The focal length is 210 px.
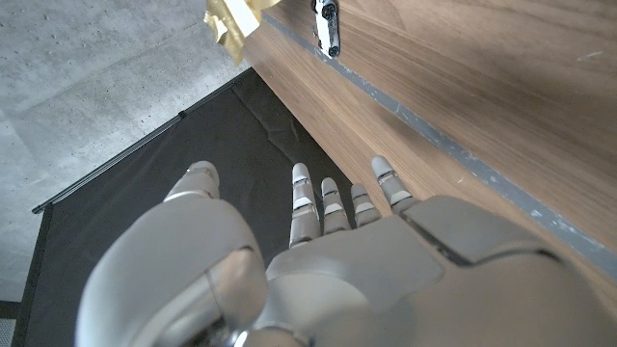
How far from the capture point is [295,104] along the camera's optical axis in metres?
0.60

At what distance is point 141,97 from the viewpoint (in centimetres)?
83.4

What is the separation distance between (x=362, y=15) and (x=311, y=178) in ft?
1.19

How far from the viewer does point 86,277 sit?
0.53m

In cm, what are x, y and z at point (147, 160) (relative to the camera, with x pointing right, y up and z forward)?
(-56.2, 6.2, 77.4)

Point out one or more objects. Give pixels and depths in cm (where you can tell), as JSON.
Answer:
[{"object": "envelope", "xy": [229, 17]}, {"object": "small white toy car", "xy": [326, 22], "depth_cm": 26.1}]

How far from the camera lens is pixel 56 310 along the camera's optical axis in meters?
0.49

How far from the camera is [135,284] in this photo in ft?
0.14

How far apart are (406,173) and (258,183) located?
0.39 metres

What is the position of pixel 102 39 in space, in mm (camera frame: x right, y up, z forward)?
(-640, 410, 683)

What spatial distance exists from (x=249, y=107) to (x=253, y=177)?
0.32 meters

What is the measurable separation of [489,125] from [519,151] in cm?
2.7

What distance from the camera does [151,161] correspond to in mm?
764

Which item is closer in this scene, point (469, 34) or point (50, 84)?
point (469, 34)

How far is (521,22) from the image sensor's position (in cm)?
13.0

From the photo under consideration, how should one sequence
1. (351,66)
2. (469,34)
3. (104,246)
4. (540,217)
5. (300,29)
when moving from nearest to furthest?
(469,34) < (540,217) < (351,66) < (300,29) < (104,246)

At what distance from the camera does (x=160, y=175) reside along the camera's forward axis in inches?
27.66

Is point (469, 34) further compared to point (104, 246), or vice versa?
point (104, 246)
